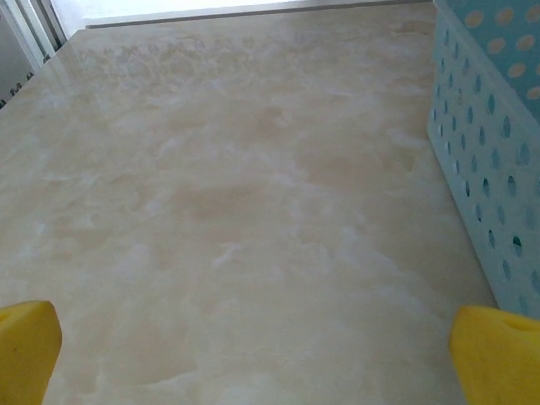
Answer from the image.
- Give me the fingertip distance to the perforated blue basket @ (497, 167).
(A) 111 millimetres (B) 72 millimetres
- (A)
